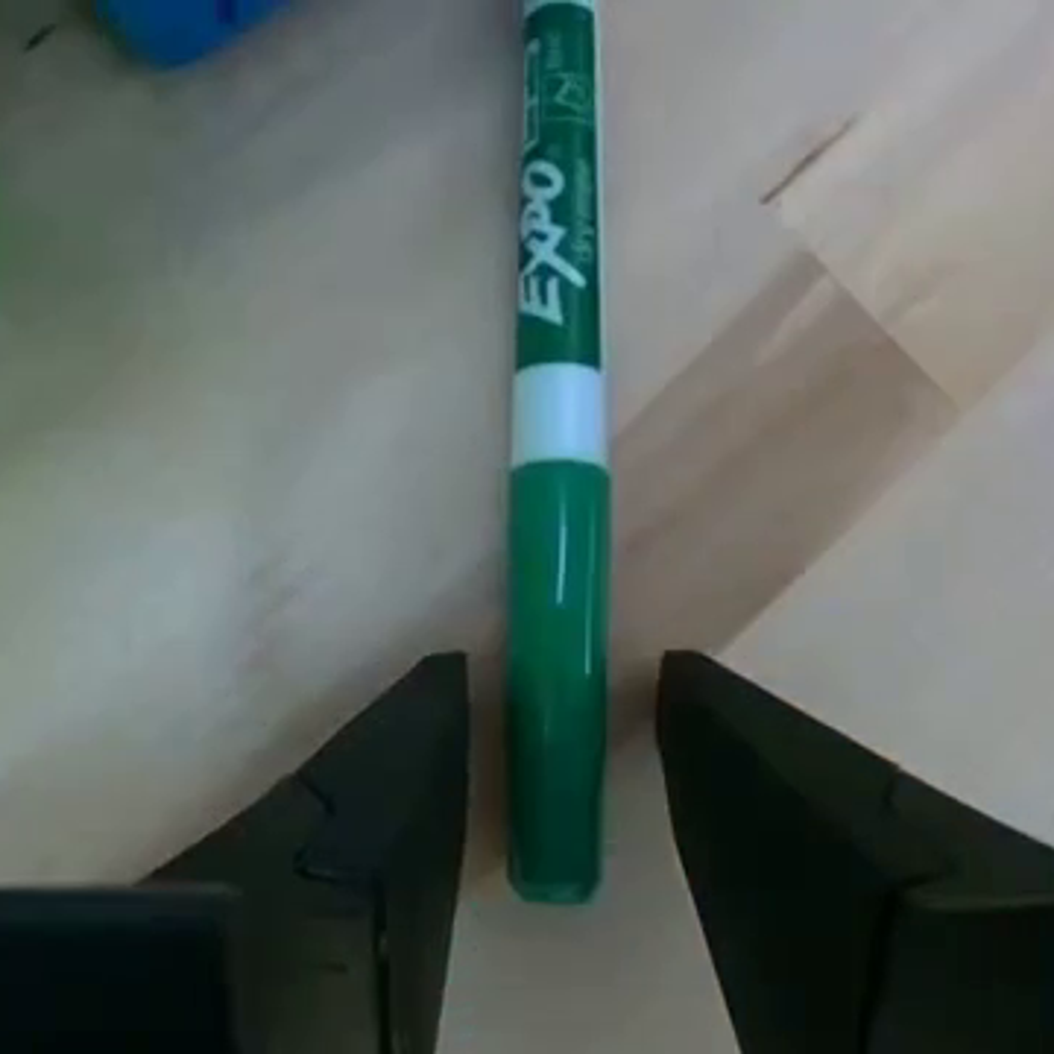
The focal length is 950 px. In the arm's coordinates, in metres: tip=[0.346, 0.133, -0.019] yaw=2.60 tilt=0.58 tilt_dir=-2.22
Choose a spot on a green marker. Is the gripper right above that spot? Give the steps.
Green marker: pixel (557, 440)
Where the gripper would land: (570, 701)
Offset right in the picture: about -0.003 m
Offset up in the picture: about 0.028 m
Picture right, in the arm's axes = (cos(yaw), sin(yaw)) = (cos(2.60), sin(2.60)) = (-0.857, 0.516)
Picture up, in the arm's axes = (-sin(yaw), cos(yaw)) = (-0.516, -0.857)
Move = offset right * picture right + offset up * picture up = -0.003 * (-0.857, 0.516) + 0.028 * (-0.516, -0.857) = (-0.012, -0.026) m
Goal = tip + move = (0.346, 0.133) + (-0.012, -0.026) = (0.334, 0.107) m
Distance to move = sqrt((-0.012)^2 + (-0.026)^2) = 0.029 m
Lined up (within 0.02 m)? 0.029 >= 0.02, so no
